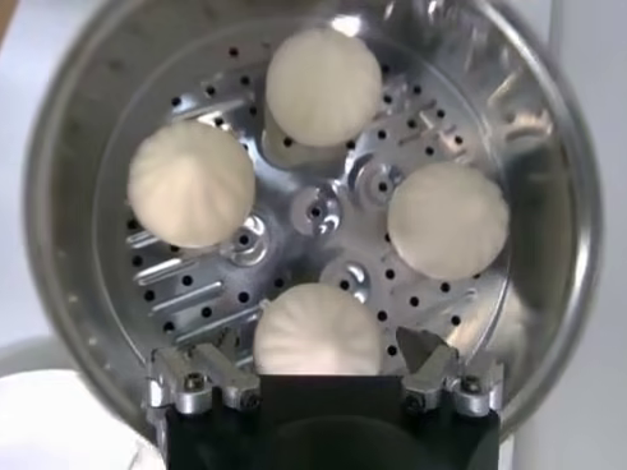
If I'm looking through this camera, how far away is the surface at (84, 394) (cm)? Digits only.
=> 35.1
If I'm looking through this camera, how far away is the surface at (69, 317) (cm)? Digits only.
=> 18.7
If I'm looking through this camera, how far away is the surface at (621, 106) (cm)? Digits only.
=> 49.5
